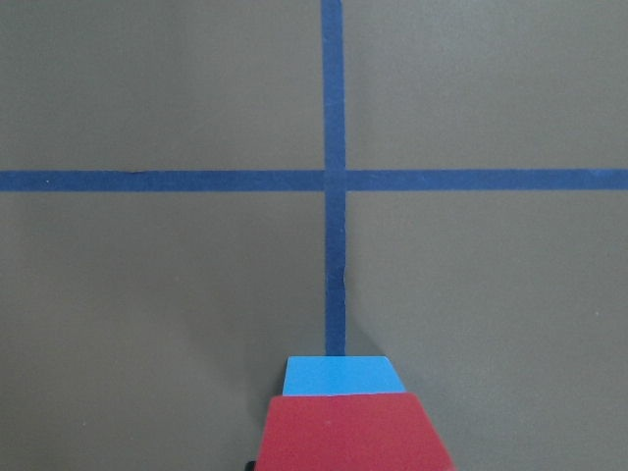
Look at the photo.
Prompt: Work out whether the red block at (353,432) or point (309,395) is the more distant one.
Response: point (309,395)

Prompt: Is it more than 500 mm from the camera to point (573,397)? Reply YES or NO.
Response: NO

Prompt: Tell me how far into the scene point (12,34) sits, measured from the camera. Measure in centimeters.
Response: 21.3

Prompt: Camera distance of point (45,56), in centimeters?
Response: 21.4

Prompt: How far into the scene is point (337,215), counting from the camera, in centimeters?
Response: 21.8

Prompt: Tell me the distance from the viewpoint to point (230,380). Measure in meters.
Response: 0.223

